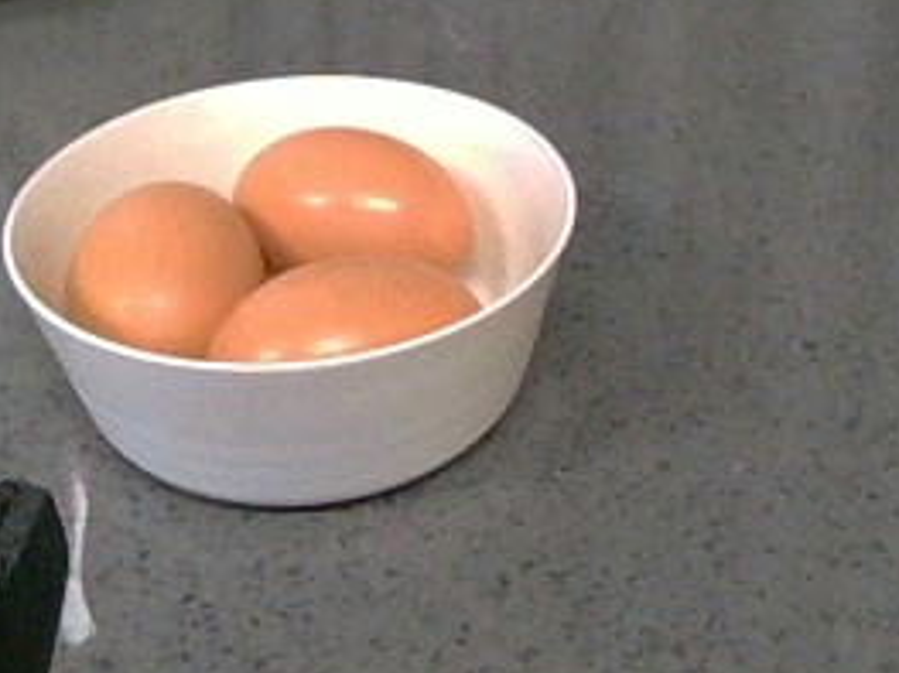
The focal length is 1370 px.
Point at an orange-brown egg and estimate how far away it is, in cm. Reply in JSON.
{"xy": [323, 196], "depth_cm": 30.2}
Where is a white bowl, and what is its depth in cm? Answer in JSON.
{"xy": [336, 428], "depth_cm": 24.9}
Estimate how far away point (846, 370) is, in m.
0.308
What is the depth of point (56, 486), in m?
0.277
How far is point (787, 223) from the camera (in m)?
0.365
